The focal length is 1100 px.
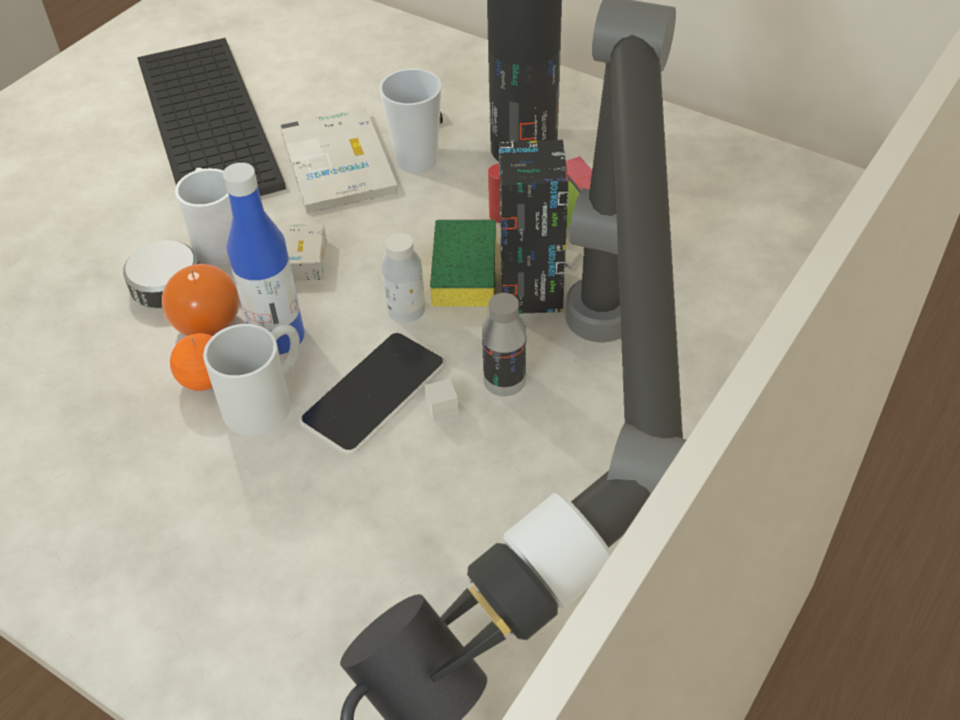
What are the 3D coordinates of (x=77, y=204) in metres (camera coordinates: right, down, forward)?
(-0.509, -0.197, 1.394)

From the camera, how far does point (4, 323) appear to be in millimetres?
1259

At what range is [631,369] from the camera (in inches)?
34.37

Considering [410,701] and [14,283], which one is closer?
[410,701]

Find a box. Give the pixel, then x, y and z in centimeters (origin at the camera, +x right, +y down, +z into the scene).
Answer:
(533, 223), at (5.6, -14.2, 114.5)

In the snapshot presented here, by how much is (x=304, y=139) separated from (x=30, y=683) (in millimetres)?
1172

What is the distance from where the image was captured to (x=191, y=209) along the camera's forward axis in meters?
1.249

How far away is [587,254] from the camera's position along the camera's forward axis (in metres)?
1.149

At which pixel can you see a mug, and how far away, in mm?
(257, 390), 1094 mm

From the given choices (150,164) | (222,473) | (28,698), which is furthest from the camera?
(28,698)

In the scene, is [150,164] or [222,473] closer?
[222,473]

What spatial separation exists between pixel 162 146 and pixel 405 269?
18.96 inches

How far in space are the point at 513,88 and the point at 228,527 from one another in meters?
0.622

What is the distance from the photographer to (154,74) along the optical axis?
1.550 m

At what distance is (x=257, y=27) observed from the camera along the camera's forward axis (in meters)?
1.654

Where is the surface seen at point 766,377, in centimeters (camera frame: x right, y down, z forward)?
(16.1, 1.0, 62.1)

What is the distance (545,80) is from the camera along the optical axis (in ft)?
4.347

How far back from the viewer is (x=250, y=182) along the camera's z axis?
3.476 feet

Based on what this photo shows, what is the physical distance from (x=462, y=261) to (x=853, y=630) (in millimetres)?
1191
